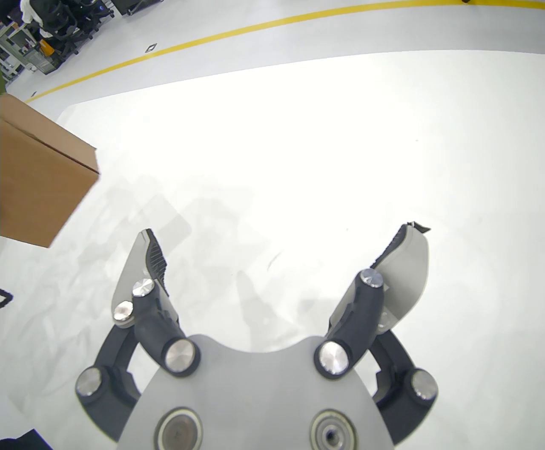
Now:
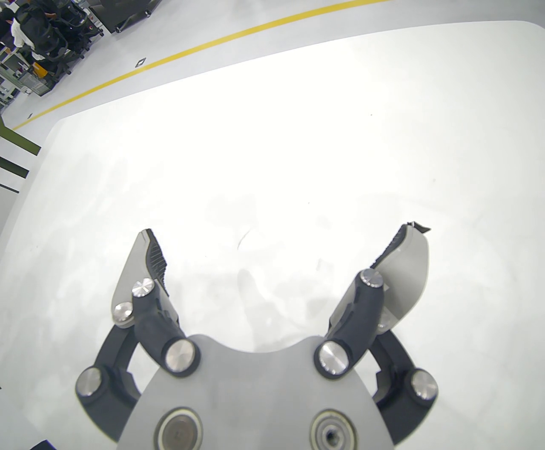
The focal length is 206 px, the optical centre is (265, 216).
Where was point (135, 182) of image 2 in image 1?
[154, 184]
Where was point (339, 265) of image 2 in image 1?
hidden
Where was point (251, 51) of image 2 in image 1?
[267, 46]
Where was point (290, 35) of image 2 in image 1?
[308, 33]
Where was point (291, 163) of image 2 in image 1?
[328, 183]
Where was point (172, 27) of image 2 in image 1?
[186, 14]
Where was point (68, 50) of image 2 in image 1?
[77, 29]
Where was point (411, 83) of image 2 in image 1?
[458, 111]
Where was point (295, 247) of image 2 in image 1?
[331, 276]
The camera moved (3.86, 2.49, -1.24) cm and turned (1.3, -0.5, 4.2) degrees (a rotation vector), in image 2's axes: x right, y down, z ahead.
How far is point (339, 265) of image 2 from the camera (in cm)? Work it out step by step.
Same point in image 1: hidden, so can't triangulate
Depth by eye ≈ 18.1 cm
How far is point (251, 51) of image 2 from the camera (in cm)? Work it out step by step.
Same point in image 1: (267, 46)
Lens distortion: too large to triangulate
Depth by eye ≈ 141.3 cm
